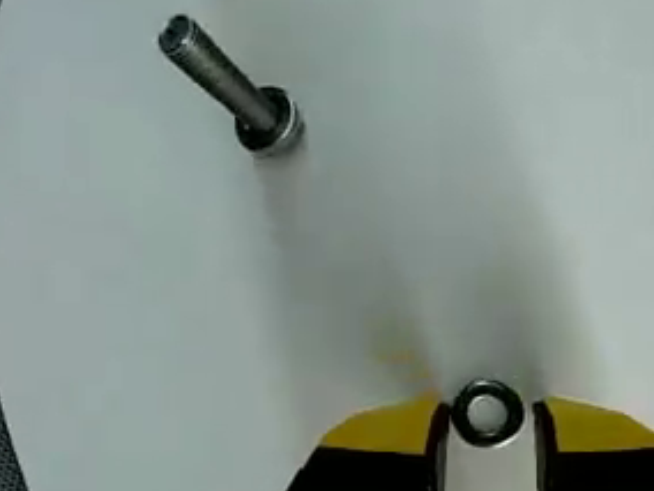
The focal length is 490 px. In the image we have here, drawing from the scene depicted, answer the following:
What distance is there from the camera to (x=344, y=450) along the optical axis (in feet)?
0.30

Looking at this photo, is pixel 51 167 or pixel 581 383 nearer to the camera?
pixel 581 383

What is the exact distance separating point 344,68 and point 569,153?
0.241 ft

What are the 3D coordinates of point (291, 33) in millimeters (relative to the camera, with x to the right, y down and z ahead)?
(-15, -69, 150)

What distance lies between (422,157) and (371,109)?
0.02 meters

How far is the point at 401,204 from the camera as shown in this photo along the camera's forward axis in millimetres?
133

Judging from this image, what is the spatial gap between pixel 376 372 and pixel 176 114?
10.7 cm

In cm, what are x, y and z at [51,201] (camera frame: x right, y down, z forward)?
(-11.4, -1.3, 17.4)

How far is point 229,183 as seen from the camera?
150 millimetres

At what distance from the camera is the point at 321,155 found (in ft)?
0.47

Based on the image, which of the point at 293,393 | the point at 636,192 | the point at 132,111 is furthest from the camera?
the point at 132,111

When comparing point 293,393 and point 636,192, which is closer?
point 636,192

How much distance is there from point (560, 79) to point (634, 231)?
50 millimetres

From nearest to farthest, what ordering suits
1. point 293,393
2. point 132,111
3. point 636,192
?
point 636,192
point 293,393
point 132,111

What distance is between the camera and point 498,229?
12.5cm

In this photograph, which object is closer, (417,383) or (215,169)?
(417,383)

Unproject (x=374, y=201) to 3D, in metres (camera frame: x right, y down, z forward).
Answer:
(0.013, -0.012, 0.136)

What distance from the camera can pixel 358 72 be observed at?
14.2 centimetres

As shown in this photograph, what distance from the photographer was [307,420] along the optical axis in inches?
5.34

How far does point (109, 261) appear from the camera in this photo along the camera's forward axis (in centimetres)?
16.1

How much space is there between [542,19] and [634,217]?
2.69 inches

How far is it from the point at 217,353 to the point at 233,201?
47mm

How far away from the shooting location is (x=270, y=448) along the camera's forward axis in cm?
13.8
